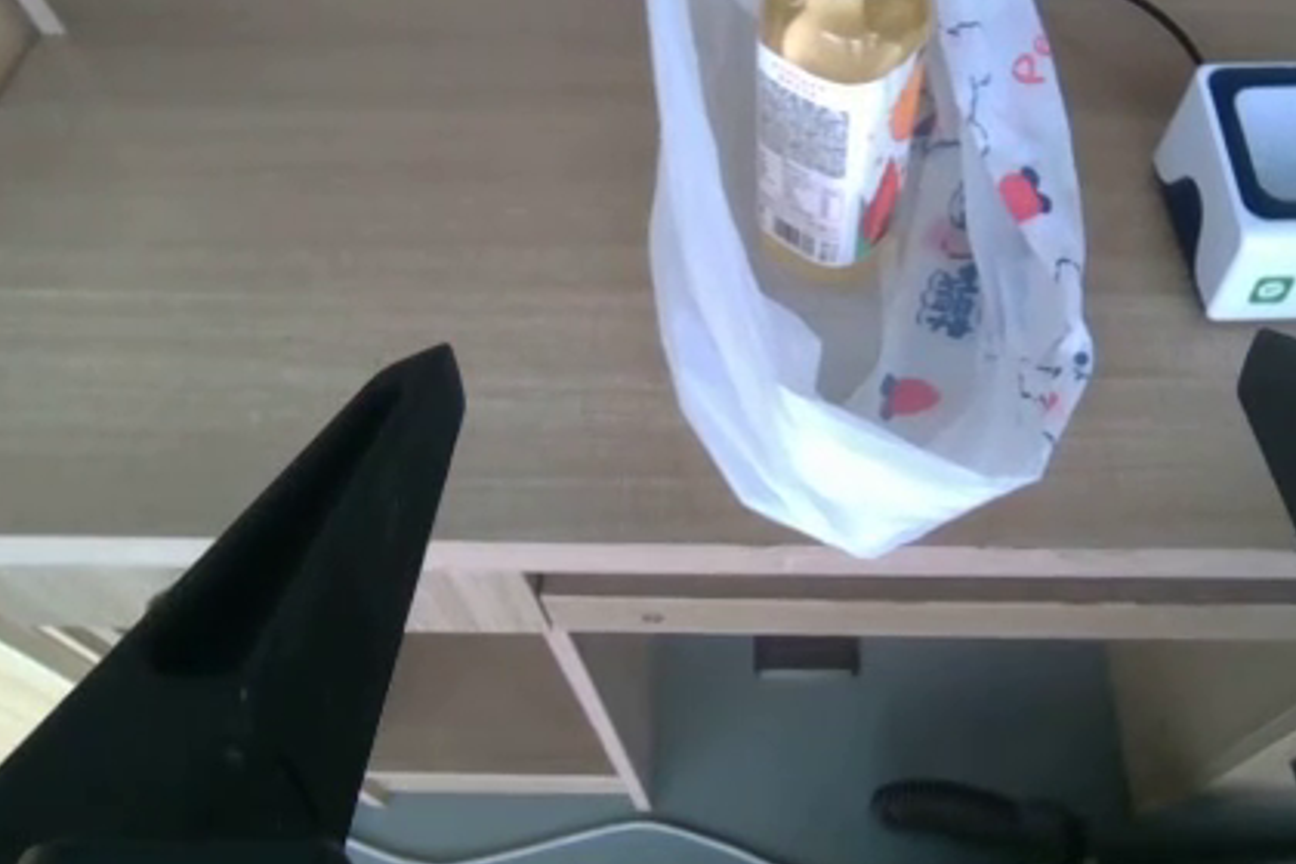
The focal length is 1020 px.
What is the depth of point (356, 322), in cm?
48.5
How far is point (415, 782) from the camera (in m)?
0.972
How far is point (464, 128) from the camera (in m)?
0.560
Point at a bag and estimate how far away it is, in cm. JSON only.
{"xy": [961, 362], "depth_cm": 46.5}
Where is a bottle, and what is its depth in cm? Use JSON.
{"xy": [847, 10], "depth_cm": 38.1}
